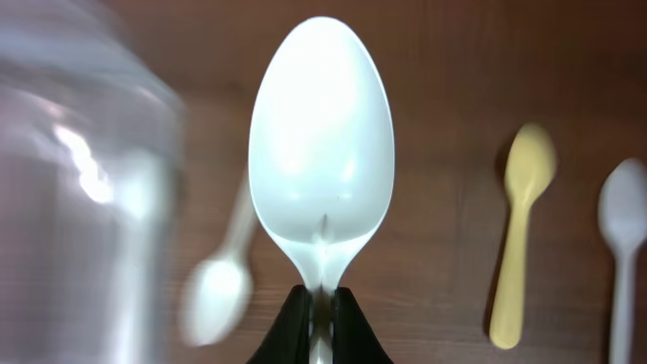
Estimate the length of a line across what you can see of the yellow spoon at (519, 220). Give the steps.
Physical span: about 15.6 cm
Edges: (494, 342), (539, 127)
Span in pixels = sqrt((539 - 494)^2 + (342 - 127)^2) = 220 px
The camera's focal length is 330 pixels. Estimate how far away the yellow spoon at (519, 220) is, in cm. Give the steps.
Distance from the camera = focal length * physical span / span in pixels = 330 * 15.6 / 220 = 23.4 cm
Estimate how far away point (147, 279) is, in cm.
22.8
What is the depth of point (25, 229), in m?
0.226
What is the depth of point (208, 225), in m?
0.229
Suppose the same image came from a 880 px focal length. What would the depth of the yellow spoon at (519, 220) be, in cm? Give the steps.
Distance from the camera = focal length * physical span / span in pixels = 880 * 15.6 / 220 = 62.4 cm
